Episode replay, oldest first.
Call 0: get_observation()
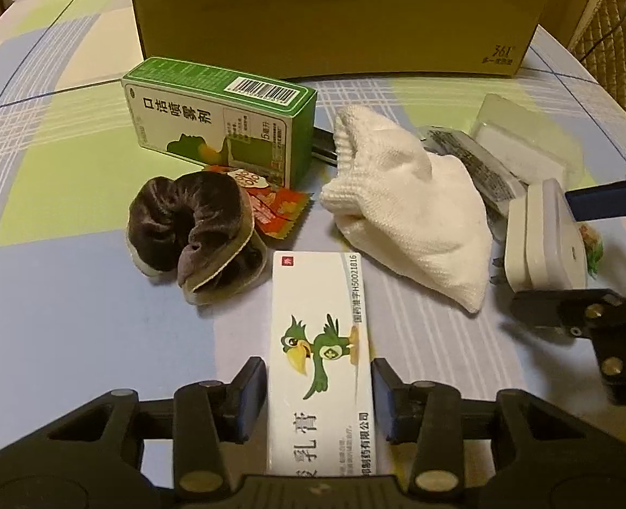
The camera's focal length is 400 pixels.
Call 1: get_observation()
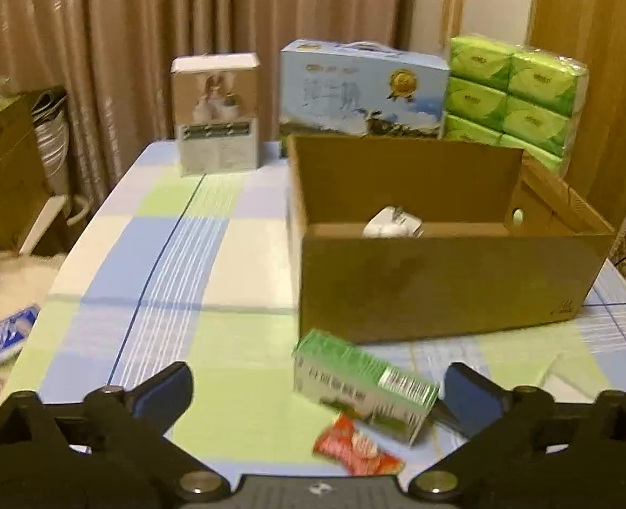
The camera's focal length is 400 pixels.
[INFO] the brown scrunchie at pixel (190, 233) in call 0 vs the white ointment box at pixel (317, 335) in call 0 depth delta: 0.029 m
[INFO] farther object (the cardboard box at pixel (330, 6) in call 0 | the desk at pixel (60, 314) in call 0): the cardboard box
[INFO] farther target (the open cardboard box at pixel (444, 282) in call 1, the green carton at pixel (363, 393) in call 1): the open cardboard box
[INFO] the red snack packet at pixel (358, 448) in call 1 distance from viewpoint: 0.281 m
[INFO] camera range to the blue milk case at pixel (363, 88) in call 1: 0.612 m
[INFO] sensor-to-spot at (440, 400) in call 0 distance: 0.091 m
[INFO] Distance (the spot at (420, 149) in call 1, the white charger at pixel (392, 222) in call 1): 0.101 m
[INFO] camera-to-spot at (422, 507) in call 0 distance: 0.053 m
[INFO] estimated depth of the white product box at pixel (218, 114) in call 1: 0.595 m
